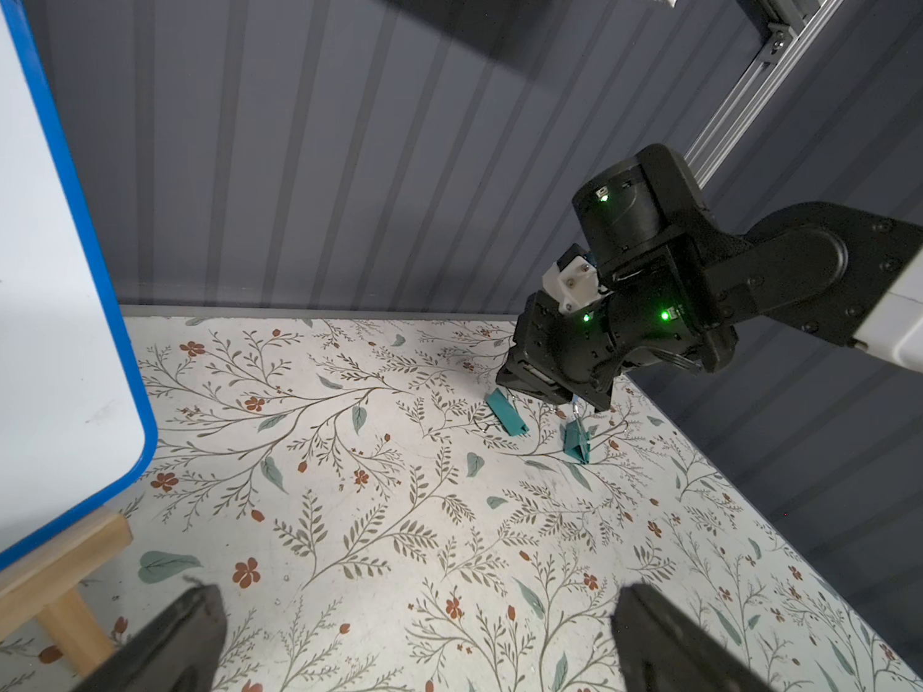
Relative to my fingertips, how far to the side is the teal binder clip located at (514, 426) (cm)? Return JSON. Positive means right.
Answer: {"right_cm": 10.9}
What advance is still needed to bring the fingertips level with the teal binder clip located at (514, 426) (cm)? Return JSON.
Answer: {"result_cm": 31.3}
